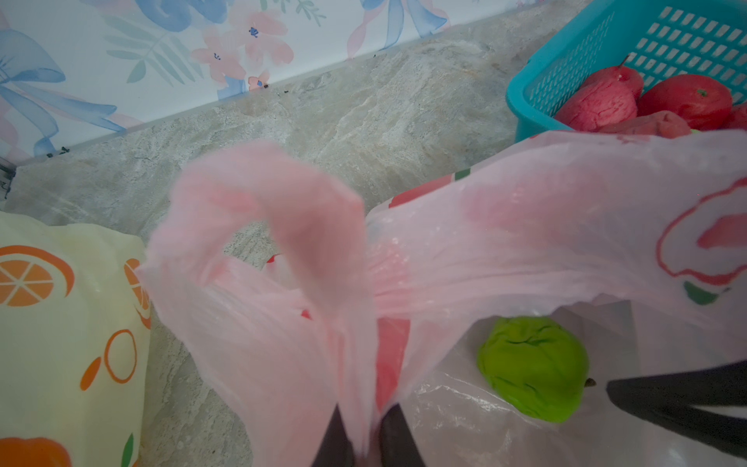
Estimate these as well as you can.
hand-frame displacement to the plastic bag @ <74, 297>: 19.4 cm left, 2.2 cm down, 7.5 cm forward
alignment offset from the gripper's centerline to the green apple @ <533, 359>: 11.6 cm right, 6.7 cm down
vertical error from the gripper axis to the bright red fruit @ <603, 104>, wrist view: 8.1 cm up
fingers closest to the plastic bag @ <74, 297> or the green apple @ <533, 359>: The green apple
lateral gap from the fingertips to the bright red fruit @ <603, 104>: 23.8 cm right
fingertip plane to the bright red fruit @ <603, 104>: 23.1 cm
